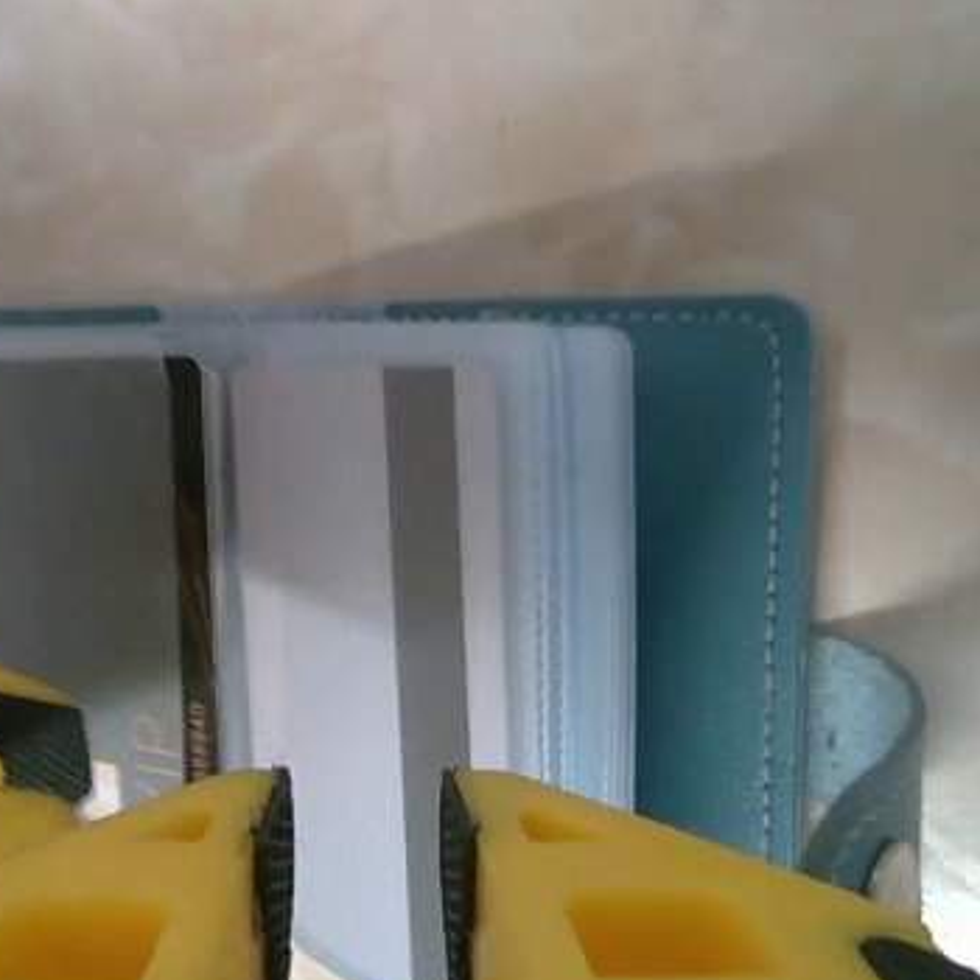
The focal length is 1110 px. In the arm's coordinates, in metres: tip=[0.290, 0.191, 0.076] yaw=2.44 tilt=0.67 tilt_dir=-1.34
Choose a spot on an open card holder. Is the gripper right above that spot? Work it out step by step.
Open card holder: at (712, 536)
Where the gripper would land: (558, 686)
Offset right in the picture ≈ 0.013 m
Offset up in the picture ≈ 0.016 m
Picture right, in the arm's axes = (cos(yaw), sin(yaw)) = (cos(2.44), sin(2.44)) = (-0.764, 0.645)
Picture up, in the arm's axes = (-sin(yaw), cos(yaw)) = (-0.645, -0.764)
Move = offset right * picture right + offset up * picture up = 0.013 * (-0.764, 0.645) + 0.016 * (-0.645, -0.764) = (-0.020, -0.004) m
New position = tip + move = (0.290, 0.191) + (-0.020, -0.004) = (0.270, 0.187) m
Length of the move = sqrt((-0.020)^2 + (-0.004)^2) = 0.02040 m
Lined up (within 0.02 m)? 0.02040 >= 0.02, so no
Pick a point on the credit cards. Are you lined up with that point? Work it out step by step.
Credit cards: at (357, 564)
Where the gripper would land: (558, 686)
Offset right in the picture ≈ -0.030 m
Offset up in the picture ≈ 0.010 m
Picture right, in the arm's axes = (cos(yaw), sin(yaw)) = (cos(2.44), sin(2.44)) = (-0.764, 0.645)
Picture up, in the arm's axes = (-sin(yaw), cos(yaw)) = (-0.645, -0.764)
Move = offset right * picture right + offset up * picture up = -0.030 * (-0.764, 0.645) + 0.010 * (-0.645, -0.764) = (0.016, -0.027) m
New position = tip + move = (0.290, 0.191) + (0.016, -0.027) = (0.306, 0.164) m
Length of the move = sqrt(0.016^2 + (-0.027)^2) = 0.031 m
Lined up (within 0.02 m)? 0.031 >= 0.02, so no
